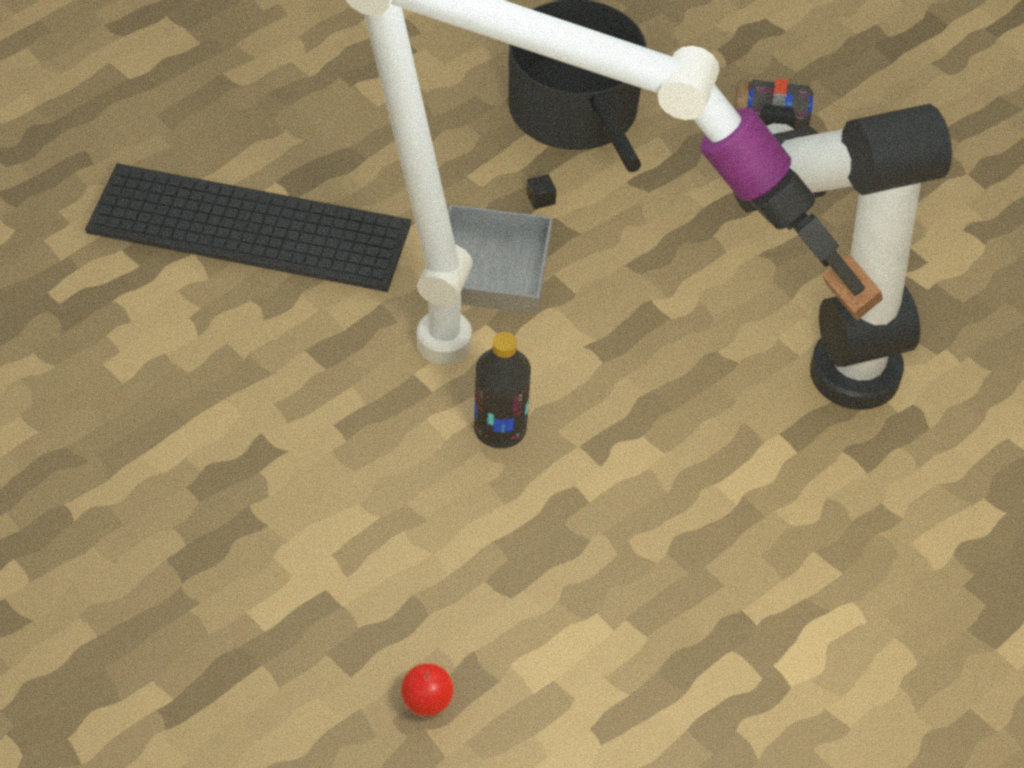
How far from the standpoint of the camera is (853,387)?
2.572 metres

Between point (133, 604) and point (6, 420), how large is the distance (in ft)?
1.096

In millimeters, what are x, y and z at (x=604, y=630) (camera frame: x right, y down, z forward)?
(112, 299, 2376)

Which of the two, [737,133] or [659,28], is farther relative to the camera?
[659,28]

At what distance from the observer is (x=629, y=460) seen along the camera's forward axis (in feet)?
8.302

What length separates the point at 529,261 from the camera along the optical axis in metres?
2.727

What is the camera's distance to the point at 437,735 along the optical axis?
2.282 m

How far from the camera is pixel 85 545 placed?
2423mm

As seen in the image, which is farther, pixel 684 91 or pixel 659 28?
pixel 659 28

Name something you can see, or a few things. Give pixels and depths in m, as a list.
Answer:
- keyboard [250, 227]: 2.728 m
- block [846, 295]: 2.262 m

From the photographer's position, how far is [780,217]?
7.203 feet

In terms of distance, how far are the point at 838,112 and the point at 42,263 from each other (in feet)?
3.880

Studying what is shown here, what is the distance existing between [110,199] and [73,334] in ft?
0.761

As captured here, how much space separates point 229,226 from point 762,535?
0.859m

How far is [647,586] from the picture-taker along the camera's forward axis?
241.6 centimetres

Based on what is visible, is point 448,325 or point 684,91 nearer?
point 684,91

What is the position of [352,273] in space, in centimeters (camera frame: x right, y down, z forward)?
(-21.8, -15.1, 268.5)

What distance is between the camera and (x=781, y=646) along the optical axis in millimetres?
2371
